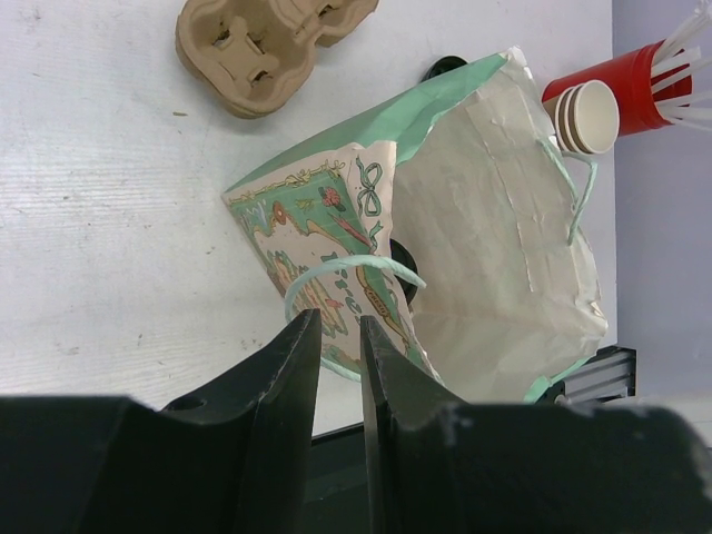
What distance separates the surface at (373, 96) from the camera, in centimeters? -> 50.9 cm
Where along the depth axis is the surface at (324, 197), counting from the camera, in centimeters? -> 26.0 cm
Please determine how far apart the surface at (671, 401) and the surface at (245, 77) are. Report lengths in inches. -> 33.4 in
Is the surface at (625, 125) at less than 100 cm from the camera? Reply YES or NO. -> YES
